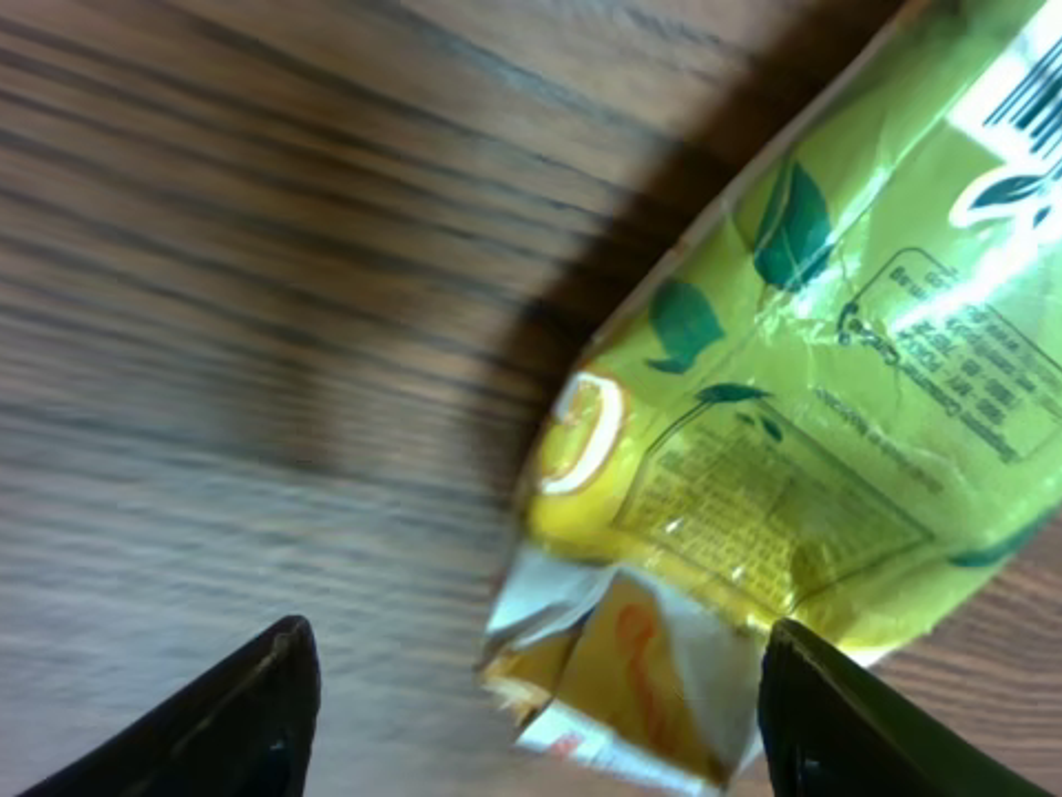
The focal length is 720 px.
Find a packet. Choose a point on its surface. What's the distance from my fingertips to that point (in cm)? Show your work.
Where the fingertips would meet: at (534, 659), depth: about 9.5 cm
Packet: at (936, 302), depth: about 9.0 cm
Forward = object depth - fingertip depth = 9.0 - 9.5 = -0.5 cm
Right of the fingertips: about 5.1 cm
Down from the fingertips: about -4.7 cm
Distance = sqrt(forward^2 + right^2 + down^2) = sqrt((-0.5)^2 + 5.1^2 + (-4.7)^2) = 7.0 cm
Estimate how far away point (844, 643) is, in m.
0.101
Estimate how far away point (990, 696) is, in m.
0.171
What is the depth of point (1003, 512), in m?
0.097
